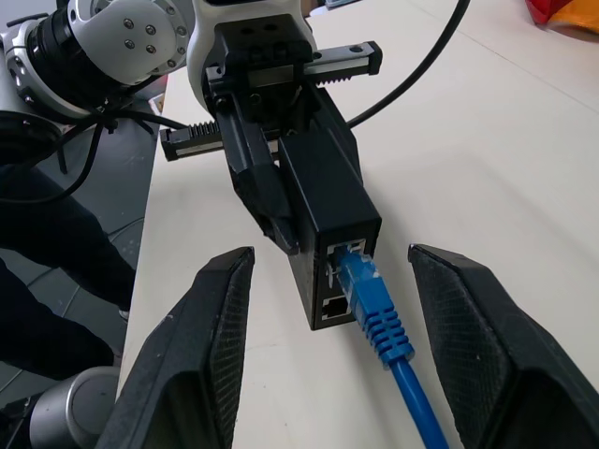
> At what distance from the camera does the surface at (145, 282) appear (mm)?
267
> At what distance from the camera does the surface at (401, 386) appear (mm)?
85
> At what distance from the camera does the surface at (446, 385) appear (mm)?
80
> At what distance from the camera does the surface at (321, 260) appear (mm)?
110
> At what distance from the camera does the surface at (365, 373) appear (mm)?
193
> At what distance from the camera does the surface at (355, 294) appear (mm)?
102
